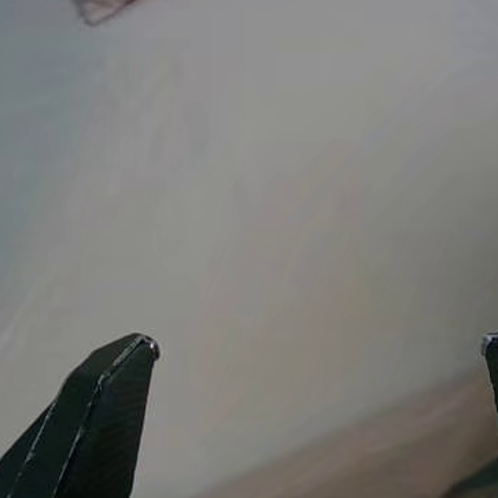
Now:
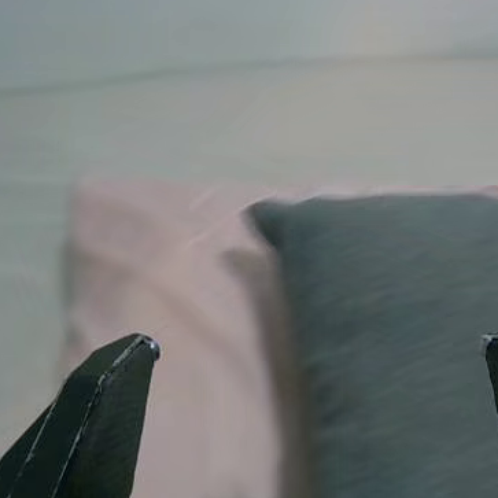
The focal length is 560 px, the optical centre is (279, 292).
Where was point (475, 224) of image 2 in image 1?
out of view
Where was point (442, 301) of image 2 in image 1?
out of view
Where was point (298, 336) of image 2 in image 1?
out of view
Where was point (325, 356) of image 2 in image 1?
out of view
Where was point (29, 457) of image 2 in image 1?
on the gripper
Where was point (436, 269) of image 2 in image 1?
out of view
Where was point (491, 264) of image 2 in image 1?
out of view
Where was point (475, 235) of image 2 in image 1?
out of view
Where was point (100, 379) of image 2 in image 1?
on the gripper
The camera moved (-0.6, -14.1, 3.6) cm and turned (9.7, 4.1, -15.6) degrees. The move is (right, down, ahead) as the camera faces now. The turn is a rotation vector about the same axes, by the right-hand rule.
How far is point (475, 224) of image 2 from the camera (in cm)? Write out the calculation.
In image 1: out of view, so can't triangulate
Depth by eye ≈ 26.6 cm
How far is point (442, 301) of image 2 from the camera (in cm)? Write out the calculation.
In image 1: out of view, so can't triangulate
Depth by eye ≈ 24.0 cm
